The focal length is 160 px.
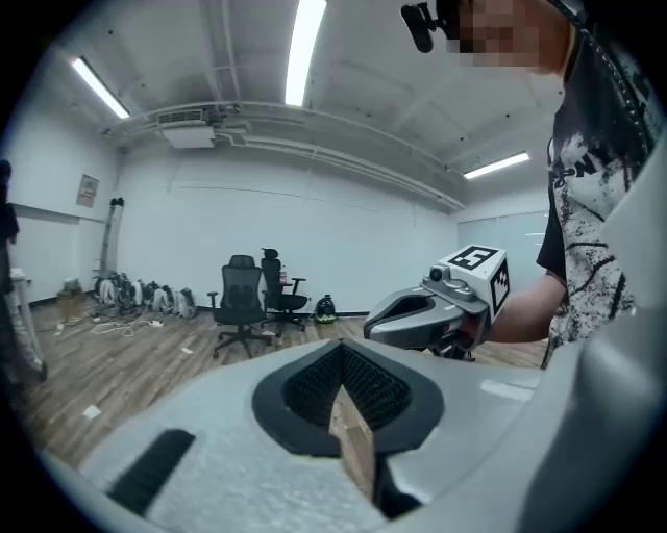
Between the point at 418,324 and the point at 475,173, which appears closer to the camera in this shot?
the point at 418,324

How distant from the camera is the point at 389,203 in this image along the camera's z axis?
3.182m

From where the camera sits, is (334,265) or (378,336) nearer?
(378,336)

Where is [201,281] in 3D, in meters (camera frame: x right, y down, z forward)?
(-2.271, 0.326, 2.120)

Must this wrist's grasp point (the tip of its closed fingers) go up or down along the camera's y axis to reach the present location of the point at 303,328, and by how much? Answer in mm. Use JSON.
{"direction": "down", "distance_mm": 924}

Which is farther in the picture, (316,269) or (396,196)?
(396,196)

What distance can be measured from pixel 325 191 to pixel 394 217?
1.552m

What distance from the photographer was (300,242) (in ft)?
8.656

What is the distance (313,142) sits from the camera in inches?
94.02

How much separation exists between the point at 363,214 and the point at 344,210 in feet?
1.288

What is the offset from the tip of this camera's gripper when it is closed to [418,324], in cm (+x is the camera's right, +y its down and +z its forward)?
(7.5, 1.1, 3.7)

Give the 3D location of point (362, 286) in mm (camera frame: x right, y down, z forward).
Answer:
(455, 484, 3025)

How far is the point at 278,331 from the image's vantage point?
1.985m

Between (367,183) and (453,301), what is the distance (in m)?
3.330

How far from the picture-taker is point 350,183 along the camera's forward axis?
2901mm

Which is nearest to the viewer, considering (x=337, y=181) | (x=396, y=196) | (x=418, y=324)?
(x=418, y=324)

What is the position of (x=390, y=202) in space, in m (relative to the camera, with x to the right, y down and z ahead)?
(1.107, -1.287, 3.192)

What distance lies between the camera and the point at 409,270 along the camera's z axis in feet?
11.031

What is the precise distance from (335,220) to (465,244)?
3286 mm

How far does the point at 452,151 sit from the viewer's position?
248.9 cm

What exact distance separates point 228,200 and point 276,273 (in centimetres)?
151.7

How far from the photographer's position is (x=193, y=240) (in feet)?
6.739

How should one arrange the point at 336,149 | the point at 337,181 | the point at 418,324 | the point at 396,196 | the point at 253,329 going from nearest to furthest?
the point at 418,324 → the point at 253,329 → the point at 336,149 → the point at 337,181 → the point at 396,196

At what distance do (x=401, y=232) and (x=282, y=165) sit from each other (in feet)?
8.996

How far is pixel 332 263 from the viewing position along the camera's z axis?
282.9 cm

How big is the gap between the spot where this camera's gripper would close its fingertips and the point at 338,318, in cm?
290.8

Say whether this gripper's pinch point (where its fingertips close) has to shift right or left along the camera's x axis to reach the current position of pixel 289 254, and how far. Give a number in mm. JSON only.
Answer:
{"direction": "left", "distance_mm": 844}
